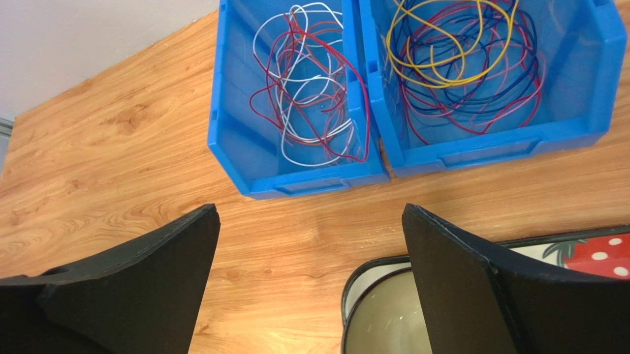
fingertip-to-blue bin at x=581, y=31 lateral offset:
Right by 18.0 cm.
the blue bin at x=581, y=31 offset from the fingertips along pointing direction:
12.6 cm.
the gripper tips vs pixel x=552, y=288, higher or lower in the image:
Higher.
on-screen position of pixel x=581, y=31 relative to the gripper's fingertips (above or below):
Above.
